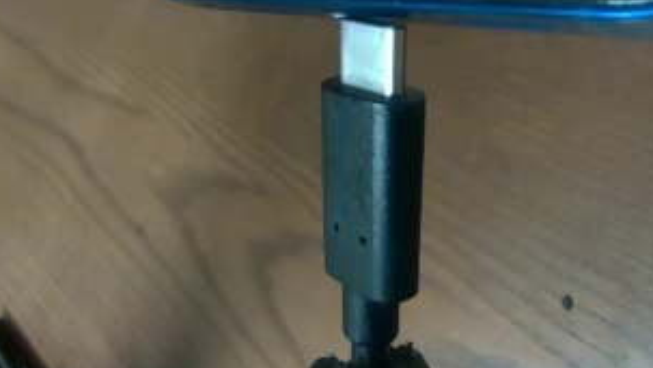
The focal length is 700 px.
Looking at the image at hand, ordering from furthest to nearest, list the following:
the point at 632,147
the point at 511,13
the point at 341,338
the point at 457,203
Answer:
the point at 341,338 > the point at 457,203 > the point at 632,147 > the point at 511,13

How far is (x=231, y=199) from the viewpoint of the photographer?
419mm

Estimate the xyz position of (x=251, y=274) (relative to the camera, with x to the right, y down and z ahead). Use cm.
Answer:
(-4.2, 5.0, 39.6)

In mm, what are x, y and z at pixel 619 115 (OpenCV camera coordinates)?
(119, -28, 279)

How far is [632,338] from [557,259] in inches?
1.65

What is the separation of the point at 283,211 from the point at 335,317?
0.070 meters

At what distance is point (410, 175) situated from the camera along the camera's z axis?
8.2cm

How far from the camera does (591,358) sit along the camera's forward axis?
26.7 cm

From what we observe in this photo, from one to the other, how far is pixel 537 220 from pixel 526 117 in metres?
0.047

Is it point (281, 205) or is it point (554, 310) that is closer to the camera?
point (554, 310)

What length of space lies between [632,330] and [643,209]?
0.151ft

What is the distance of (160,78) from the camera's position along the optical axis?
0.495 m

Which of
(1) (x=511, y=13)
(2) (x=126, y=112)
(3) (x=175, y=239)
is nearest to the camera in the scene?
(1) (x=511, y=13)

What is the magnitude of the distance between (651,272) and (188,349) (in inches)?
10.42

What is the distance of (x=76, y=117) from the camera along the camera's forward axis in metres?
0.560

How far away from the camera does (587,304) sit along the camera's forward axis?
27.2 cm

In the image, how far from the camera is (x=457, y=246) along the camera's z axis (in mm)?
315

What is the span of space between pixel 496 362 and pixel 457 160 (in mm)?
92

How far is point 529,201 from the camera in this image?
29.7 centimetres

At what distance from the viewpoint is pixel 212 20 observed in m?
0.471

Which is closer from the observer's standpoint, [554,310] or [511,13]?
[511,13]

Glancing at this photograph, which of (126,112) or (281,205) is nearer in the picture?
(281,205)

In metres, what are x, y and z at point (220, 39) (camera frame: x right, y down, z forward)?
(-0.069, -0.095, 0.461)
